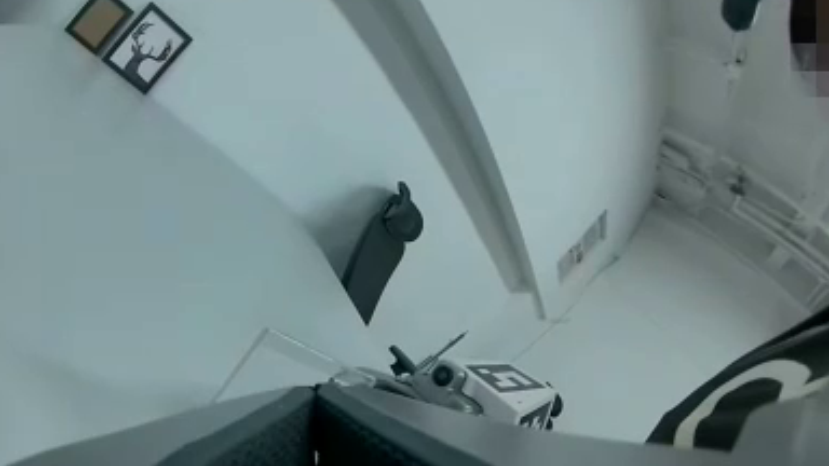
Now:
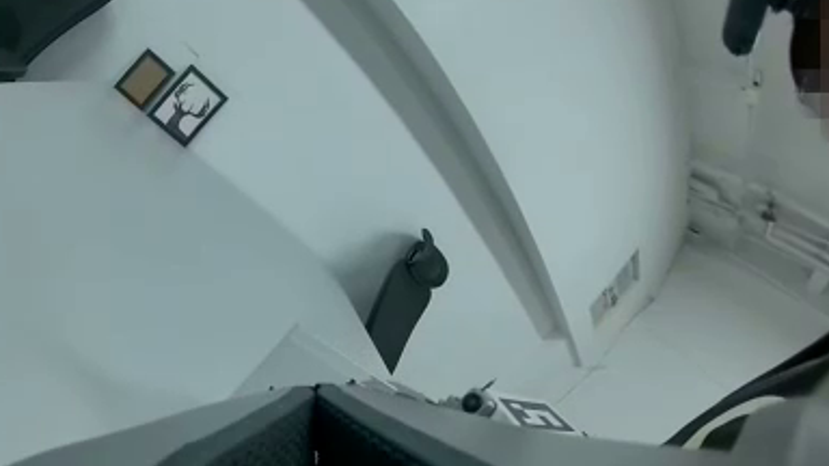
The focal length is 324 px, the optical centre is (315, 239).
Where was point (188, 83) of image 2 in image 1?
[148, 22]
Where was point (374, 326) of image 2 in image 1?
[350, 281]
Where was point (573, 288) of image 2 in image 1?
[542, 244]
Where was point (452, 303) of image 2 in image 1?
[424, 255]
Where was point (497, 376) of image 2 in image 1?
[465, 329]
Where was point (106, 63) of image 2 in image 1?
[56, 3]
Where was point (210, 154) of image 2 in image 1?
[173, 101]
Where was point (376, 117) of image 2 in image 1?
[354, 63]
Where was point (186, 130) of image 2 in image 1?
[146, 76]
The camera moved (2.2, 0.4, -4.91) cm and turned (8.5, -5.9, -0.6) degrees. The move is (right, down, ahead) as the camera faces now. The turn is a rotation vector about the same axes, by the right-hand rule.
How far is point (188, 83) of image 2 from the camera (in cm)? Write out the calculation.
Match in image 1: (148, 22)
Lens distortion: too large to triangulate
Depth by eye ≈ 84.8 cm
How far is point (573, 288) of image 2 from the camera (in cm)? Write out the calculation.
Match in image 1: (542, 244)
Lens distortion: too large to triangulate
Depth by eye ≈ 153.9 cm
